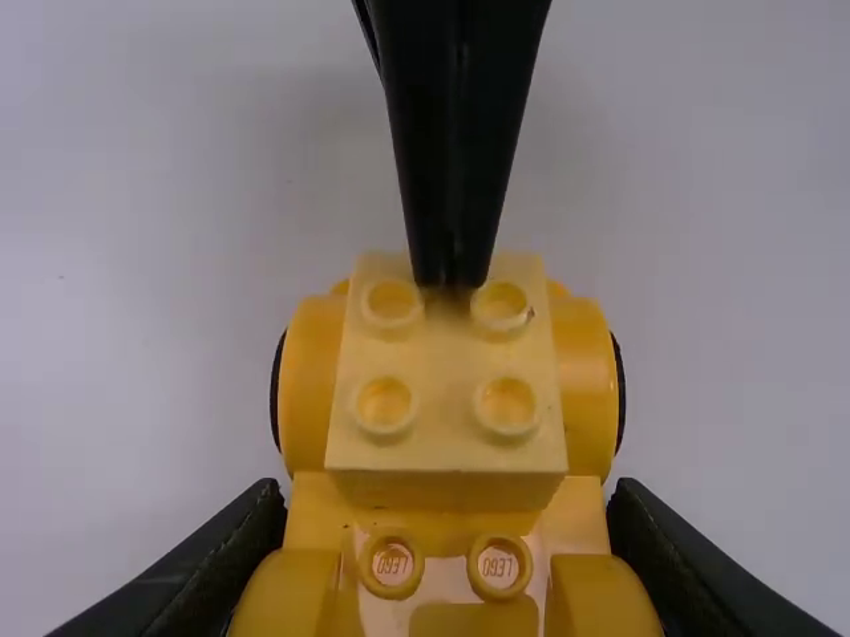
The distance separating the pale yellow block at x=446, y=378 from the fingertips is 3.3 centimeters.
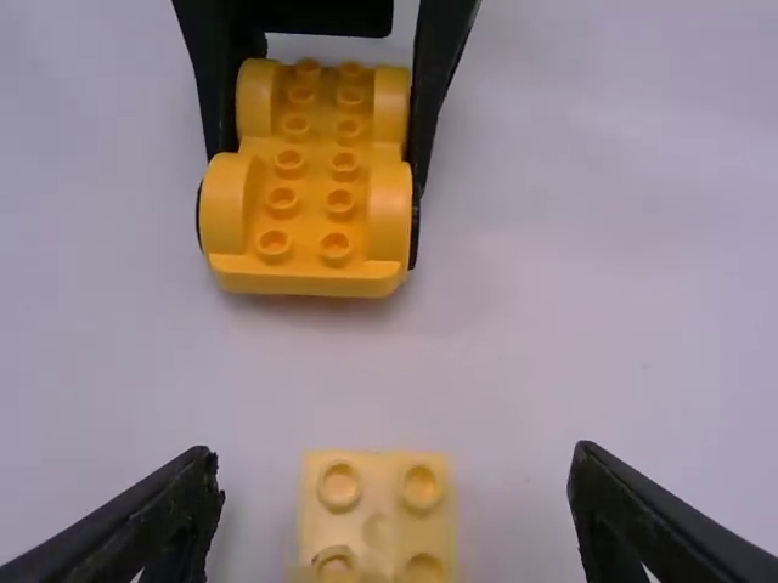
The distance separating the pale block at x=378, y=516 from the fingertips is 0.9 centimeters.
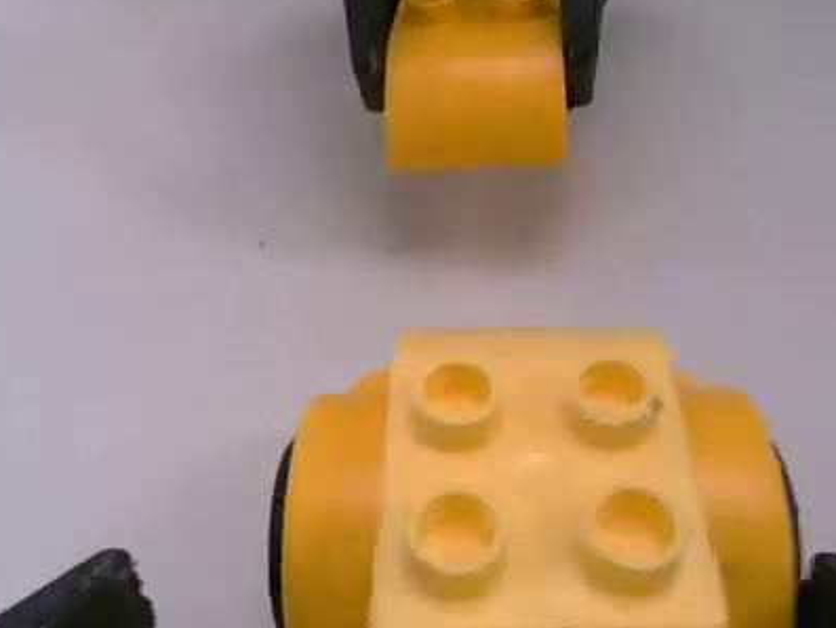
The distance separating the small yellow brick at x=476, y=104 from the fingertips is 8.2 centimeters.
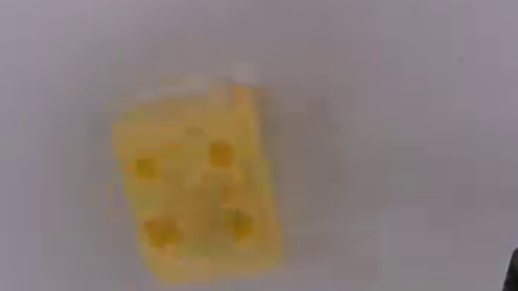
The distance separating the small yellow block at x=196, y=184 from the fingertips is 3.7 centimeters.
